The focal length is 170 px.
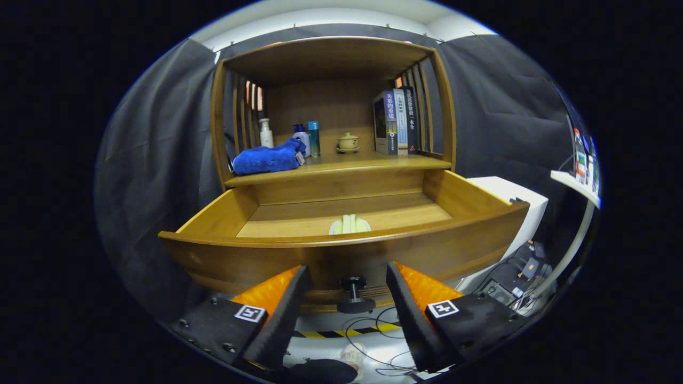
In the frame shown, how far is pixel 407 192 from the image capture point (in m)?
0.517

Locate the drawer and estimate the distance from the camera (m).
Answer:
(341, 250), 0.135 m

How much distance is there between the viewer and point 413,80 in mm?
422

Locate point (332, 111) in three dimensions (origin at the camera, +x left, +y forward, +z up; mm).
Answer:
(59, 629, 411)

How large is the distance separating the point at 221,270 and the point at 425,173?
1.741 feet

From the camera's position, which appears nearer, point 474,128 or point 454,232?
point 454,232

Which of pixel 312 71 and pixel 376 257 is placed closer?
pixel 376 257

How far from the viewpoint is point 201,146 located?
0.745 m

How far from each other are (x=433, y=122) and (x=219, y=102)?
122.8cm

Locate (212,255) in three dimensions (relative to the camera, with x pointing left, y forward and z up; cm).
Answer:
(14.3, 13.5, -7.0)

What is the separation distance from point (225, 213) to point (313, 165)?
25.0cm

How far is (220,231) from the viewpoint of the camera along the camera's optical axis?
0.920ft

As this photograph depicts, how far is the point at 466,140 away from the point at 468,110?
0.293m

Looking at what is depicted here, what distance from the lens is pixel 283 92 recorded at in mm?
566

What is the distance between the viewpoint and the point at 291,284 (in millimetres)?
102

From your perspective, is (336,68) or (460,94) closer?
(336,68)

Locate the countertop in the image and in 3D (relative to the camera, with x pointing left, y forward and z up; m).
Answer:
[341, 167], at (0.011, 0.381, 0.080)

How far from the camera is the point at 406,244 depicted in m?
0.138

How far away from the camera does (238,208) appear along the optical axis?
36.8 centimetres
